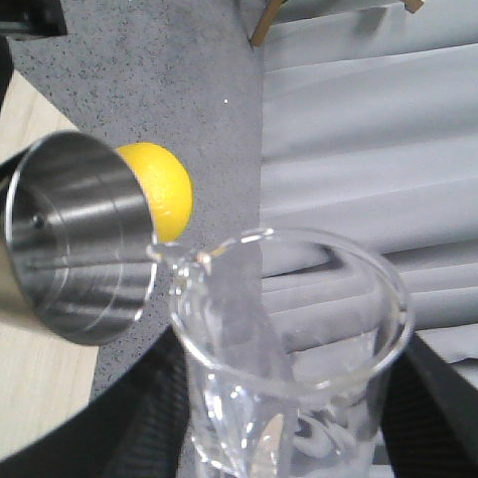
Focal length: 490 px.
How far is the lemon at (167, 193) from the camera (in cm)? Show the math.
Real span ≈ 6.2 cm
Edge pixels: (143, 142), (184, 229)
Apparent span = √((184 − 143)² + (229 − 142)²) = 96 px
Depth = focal length × real span / apparent span = 490 × 6.2 / 96 = 31.6 cm
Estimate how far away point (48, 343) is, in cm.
28.0
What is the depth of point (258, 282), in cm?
11.8
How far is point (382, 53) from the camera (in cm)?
80.2
